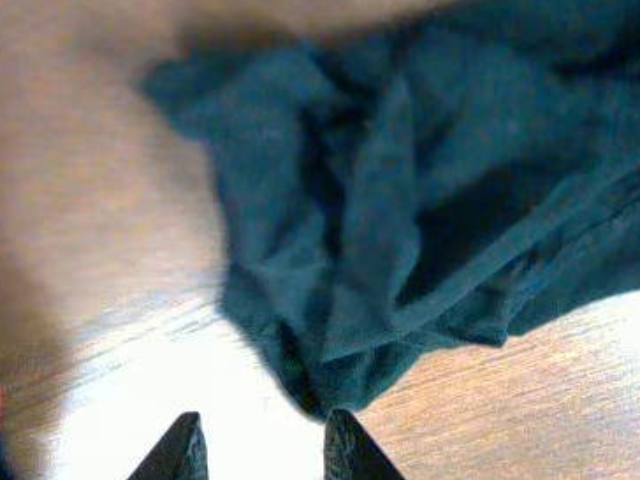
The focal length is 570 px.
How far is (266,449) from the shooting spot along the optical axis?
32.5 cm

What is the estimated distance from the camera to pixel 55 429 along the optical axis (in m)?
0.324

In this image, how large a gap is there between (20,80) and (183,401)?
18.6 centimetres

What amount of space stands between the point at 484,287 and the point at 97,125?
0.189 m

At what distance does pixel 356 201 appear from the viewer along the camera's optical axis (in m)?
0.219

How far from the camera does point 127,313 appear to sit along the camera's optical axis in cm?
29.2

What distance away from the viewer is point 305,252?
9.11 inches

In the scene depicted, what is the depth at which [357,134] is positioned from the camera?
0.750 feet

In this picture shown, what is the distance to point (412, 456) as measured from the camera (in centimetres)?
32.5

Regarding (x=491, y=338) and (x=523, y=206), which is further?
(x=491, y=338)

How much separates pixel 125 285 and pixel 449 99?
17.9 cm

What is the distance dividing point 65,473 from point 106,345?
103mm

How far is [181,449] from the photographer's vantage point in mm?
77

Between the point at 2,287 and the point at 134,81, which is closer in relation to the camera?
the point at 134,81

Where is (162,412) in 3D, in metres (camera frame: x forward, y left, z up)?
(0.317, 0.090, -0.098)

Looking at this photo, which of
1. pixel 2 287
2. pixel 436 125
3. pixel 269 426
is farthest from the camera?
pixel 269 426

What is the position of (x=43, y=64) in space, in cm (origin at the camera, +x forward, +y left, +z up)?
(24.4, 12.4, 7.9)

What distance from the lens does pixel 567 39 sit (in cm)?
23.2

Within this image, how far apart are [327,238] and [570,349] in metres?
0.147

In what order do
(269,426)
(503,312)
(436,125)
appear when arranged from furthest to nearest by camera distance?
(269,426) > (503,312) > (436,125)

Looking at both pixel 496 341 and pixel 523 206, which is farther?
pixel 496 341

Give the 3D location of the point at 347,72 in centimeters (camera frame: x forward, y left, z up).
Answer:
(23.1, -1.0, 6.7)

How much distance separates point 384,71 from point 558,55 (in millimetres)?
69
